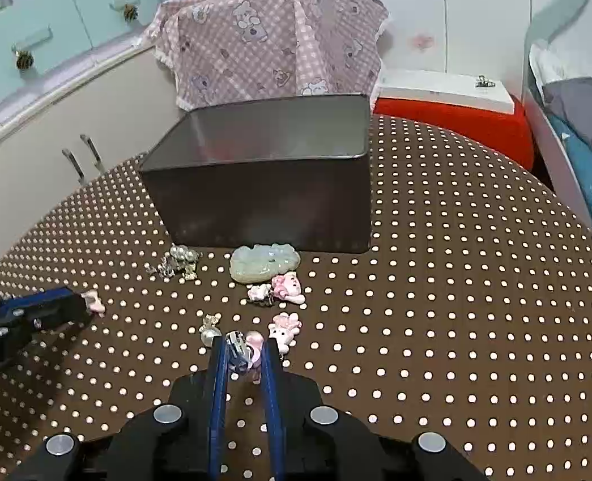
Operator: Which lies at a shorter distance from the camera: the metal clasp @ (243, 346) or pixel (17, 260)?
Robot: the metal clasp @ (243, 346)
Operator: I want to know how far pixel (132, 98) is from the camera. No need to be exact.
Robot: approximately 874 mm
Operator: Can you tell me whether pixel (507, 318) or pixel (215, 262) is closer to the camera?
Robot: pixel (507, 318)
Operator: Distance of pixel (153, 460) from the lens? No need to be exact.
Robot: approximately 53 mm
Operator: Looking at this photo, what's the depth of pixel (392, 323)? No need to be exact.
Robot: approximately 177 mm
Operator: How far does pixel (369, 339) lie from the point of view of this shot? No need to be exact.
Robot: approximately 172 mm
